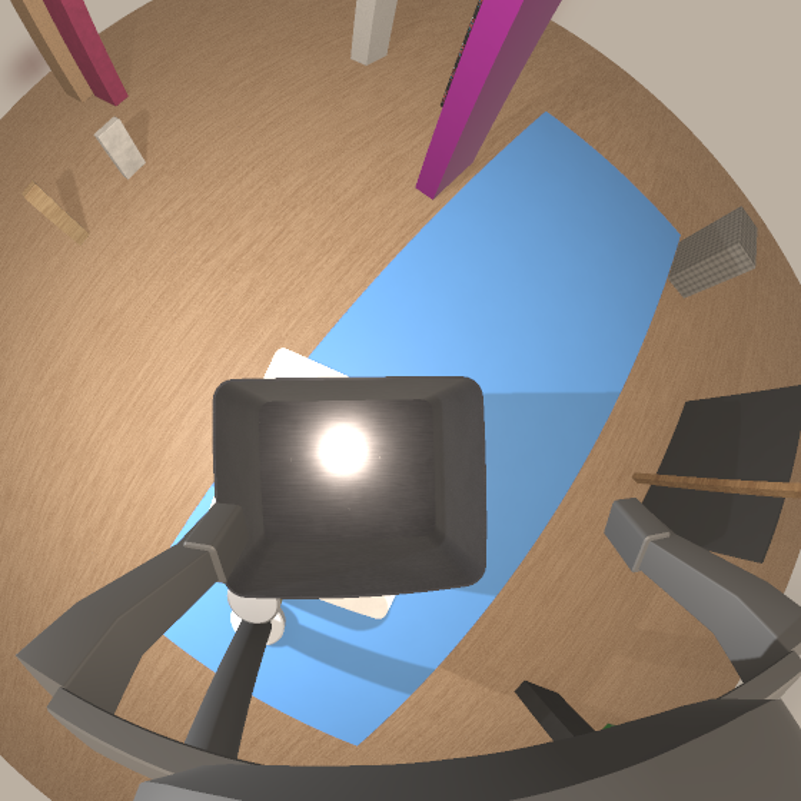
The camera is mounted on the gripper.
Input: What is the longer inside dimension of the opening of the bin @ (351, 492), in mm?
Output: Approx. 271 millimetres.
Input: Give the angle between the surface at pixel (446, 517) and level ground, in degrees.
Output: Approx. 90°.
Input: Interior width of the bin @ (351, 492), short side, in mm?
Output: Approx. 219 millimetres.
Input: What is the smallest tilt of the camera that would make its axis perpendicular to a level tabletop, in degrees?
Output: Approx. 11°.
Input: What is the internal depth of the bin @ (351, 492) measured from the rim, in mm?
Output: Approx. 208 millimetres.
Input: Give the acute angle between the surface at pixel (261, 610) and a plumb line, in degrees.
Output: Approx. 90°.
